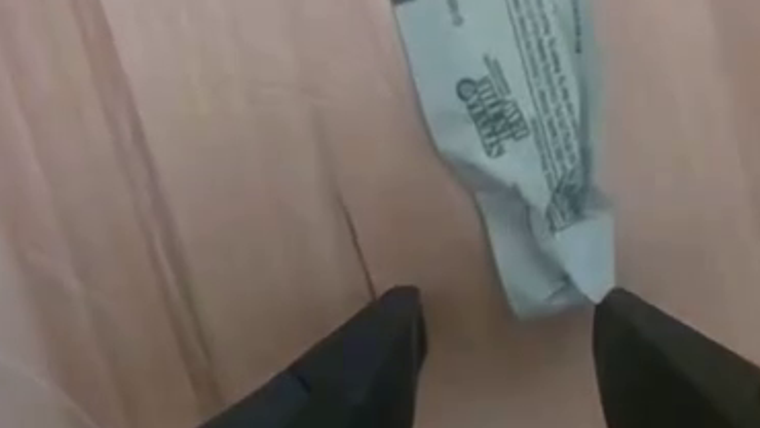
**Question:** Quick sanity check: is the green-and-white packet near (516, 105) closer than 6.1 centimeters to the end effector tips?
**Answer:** Yes

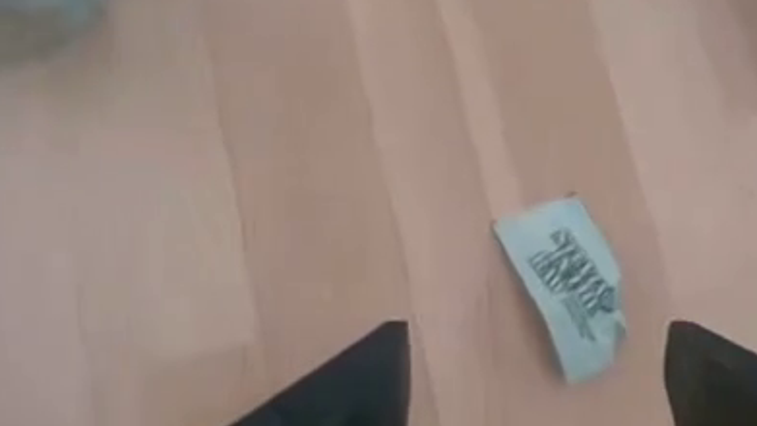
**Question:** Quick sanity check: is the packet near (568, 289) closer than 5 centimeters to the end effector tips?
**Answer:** No

